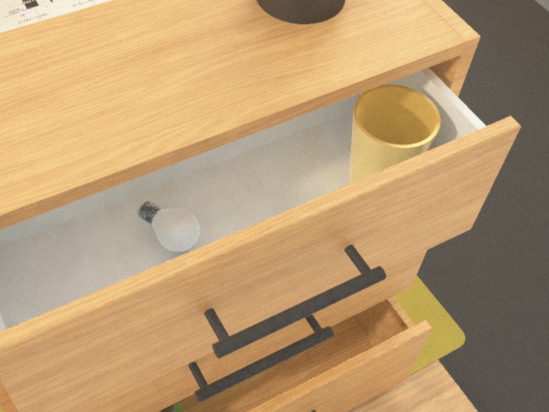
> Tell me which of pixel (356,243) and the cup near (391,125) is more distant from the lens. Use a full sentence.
Looking at pixel (356,243) and the cup near (391,125), the one further back is the cup near (391,125).
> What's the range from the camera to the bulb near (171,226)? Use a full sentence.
Measured from the camera, the bulb near (171,226) is 609 millimeters away.
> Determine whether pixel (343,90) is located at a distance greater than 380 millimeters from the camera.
yes
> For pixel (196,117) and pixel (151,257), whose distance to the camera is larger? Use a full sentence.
From the camera's viewpoint, the farther of pixel (196,117) and pixel (151,257) is pixel (151,257).
